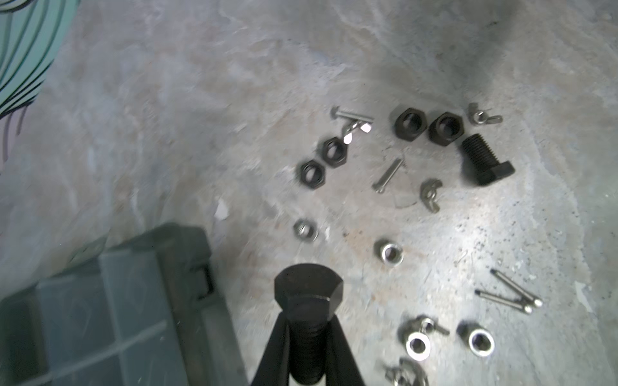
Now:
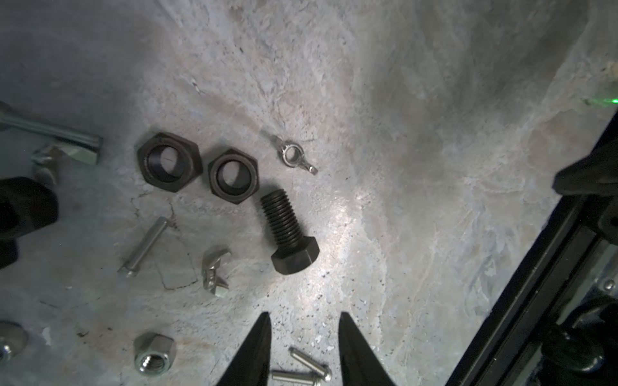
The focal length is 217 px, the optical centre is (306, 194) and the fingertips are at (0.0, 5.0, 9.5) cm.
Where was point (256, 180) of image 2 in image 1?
[462, 128]
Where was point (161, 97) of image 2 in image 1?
[401, 98]
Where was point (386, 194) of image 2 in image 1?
[559, 139]
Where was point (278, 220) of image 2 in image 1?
[476, 150]
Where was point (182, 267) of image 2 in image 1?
[407, 193]
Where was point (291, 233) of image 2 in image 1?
[488, 157]
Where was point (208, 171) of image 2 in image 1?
[432, 126]
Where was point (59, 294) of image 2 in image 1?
[338, 206]
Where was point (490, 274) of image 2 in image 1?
out of view
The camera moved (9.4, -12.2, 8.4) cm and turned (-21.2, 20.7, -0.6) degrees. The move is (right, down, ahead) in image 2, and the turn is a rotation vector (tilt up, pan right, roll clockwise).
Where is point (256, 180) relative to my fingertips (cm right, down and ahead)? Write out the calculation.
Match in image 1: (462, 128)
Lens distortion: small
Without the rotation = (462, 128) rotated by (21.2, -20.7, 0.6) degrees = (382, 48)
Shift in y = 48 - 180 = -132 px
Pixels from centre = 48 - 194 = -146 px
Depth = (focal length * move down - pixels from centre * move ahead) / shift = (217 * (-12.2) - (-146) * 8.4) / (-132) = (-2647.4 - (-1226.4)) / (-132) = -1421 / (-132) = 10.8 cm
Right of the camera = (x - centre x) * depth / focal length = (256 - 306) * 10.8 / 217 = -2.5 cm
Down from the camera = (y - centre y) * depth / focal length = (180 - 194) * 10.8 / 217 = -0.7 cm
Offset = (right, down, depth) - fingertips = (-2.5, -0.7, 10.8) - (0.0, 5.0, 9.5) = (-2.5, -5.7, 1.3) cm
Between the fingers? no
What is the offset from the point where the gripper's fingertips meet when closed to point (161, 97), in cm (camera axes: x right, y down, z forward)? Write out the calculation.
Match in image 1: (401, 98)
Lens distortion: small
Without the rotation = (401, 98) rotated by (21.2, -20.7, 0.6) degrees = (331, -5)
Shift in x = 331 - 161 = 170 px
Pixels from centre = 331 - 306 = 25 px
Depth = (focal length * move right - pixels from centre * move ahead) / shift = (217 * 9.4 - 25 * 8.4) / 170 = (2039.8 - 210) / 170 = 1829.8 / 170 = 10.8 cm
Right of the camera ~ -7.2 cm
Down from the camera ~ -4.6 cm
Offset = (right, down, depth) - fingertips = (-7.2, -4.6, 10.8) - (0.0, 5.0, 9.5) = (-7.2, -9.6, 1.3) cm
Between the fingers? no
